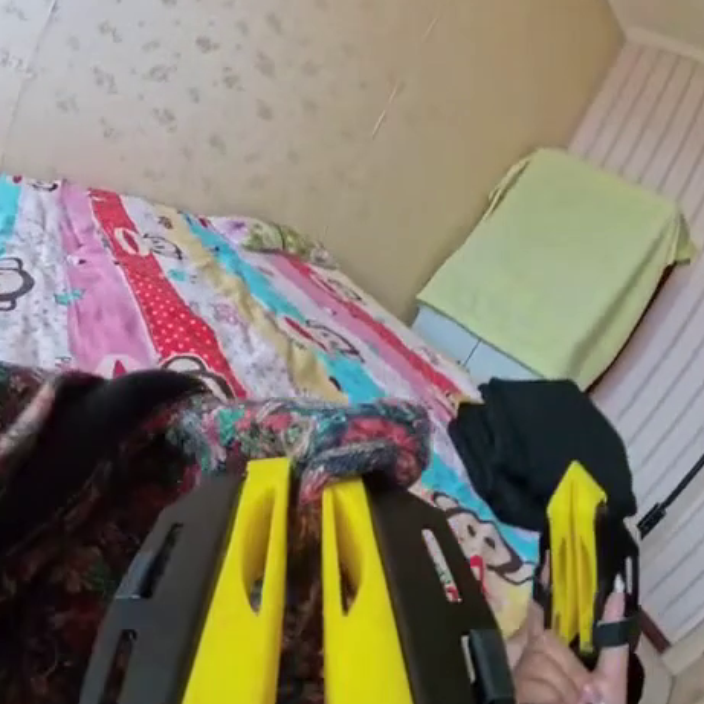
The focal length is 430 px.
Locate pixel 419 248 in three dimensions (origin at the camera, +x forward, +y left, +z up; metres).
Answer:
(2.409, -0.371, 0.580)

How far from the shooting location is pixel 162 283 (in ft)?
2.76

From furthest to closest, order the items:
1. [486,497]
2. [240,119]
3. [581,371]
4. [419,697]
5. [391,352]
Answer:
1. [581,371]
2. [240,119]
3. [391,352]
4. [486,497]
5. [419,697]

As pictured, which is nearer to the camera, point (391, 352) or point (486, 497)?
point (486, 497)

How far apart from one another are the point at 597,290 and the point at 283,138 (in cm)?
158.7

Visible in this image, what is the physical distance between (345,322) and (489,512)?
704 mm

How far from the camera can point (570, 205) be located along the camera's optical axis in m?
2.21

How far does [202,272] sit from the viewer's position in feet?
3.37

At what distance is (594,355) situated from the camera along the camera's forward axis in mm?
2065

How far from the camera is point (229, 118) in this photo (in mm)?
1537

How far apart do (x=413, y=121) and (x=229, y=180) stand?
0.92 metres

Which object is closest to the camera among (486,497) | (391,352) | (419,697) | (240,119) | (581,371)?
(419,697)

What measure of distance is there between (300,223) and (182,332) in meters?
1.41

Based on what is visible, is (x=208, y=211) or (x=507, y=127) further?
(x=507, y=127)

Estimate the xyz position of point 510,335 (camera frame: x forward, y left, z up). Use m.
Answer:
(2.217, -0.822, 0.114)

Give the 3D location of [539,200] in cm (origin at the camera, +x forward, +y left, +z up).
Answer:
(231.3, -104.1, 88.4)

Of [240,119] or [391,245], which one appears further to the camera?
[391,245]

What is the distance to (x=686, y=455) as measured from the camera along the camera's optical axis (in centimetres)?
197.3

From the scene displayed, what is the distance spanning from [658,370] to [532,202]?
3.783ft

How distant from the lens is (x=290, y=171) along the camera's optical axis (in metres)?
1.79

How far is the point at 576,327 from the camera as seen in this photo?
202.8 centimetres

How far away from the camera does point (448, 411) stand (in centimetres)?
94.9

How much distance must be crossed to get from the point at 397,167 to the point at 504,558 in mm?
1942
